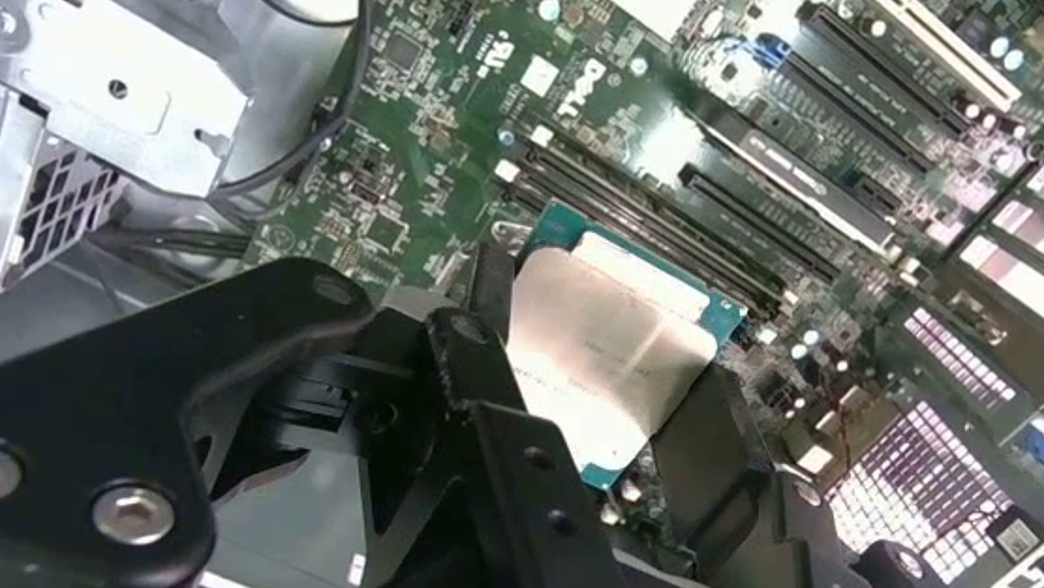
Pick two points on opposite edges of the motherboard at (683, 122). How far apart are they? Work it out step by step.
Actual size ≈ 28.7 cm
Endpoints: (375, 27), (976, 213)
Apparent size = √((976 - 375)² + (213 - 27)²) = 629 px
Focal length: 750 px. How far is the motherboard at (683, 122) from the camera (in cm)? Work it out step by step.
Distance from the camera = focal length · actual size / apparent size = 750 · 28.7 / 629 = 34.2 cm
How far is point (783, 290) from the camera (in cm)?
35.5
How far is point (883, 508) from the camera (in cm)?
34.9
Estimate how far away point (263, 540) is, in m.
0.286
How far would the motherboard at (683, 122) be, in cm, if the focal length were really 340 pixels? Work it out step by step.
Distance from the camera = focal length · actual size / apparent size = 340 · 28.7 / 629 = 15.5 cm
